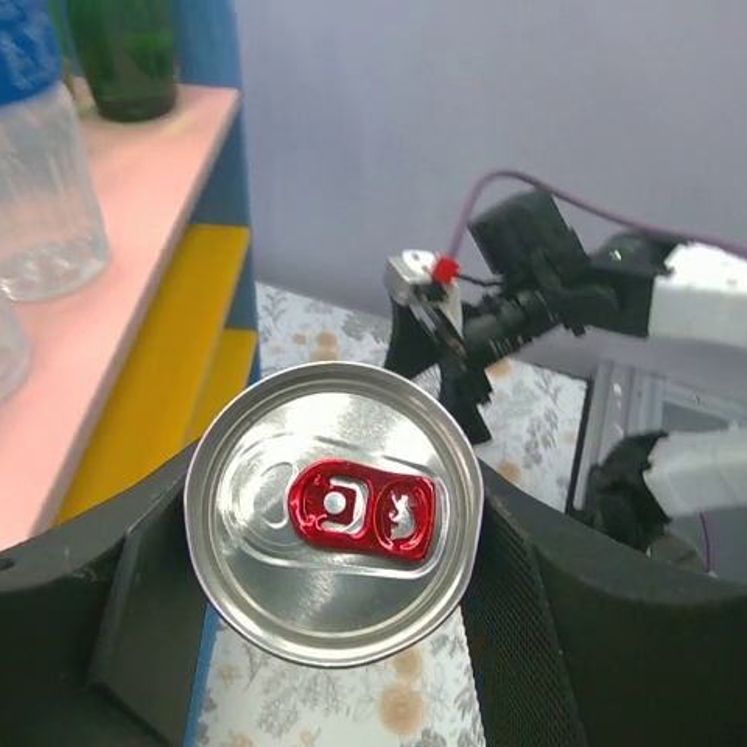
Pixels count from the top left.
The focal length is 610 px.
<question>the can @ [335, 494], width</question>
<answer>2.0 inches</answer>
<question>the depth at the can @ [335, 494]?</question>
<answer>4.1 inches</answer>
